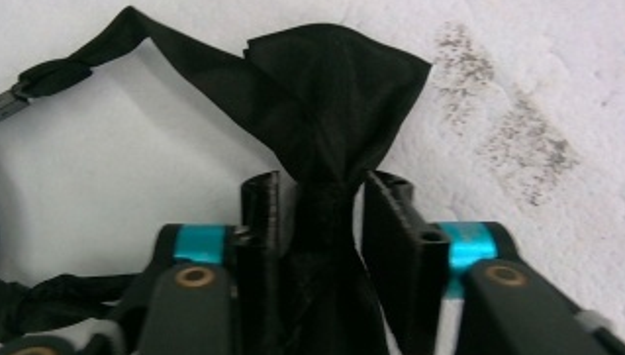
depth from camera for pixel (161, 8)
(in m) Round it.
0.12 meters
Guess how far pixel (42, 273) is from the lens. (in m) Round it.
0.11 meters
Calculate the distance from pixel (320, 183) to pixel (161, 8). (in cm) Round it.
7 centimeters
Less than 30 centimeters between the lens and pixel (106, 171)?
yes
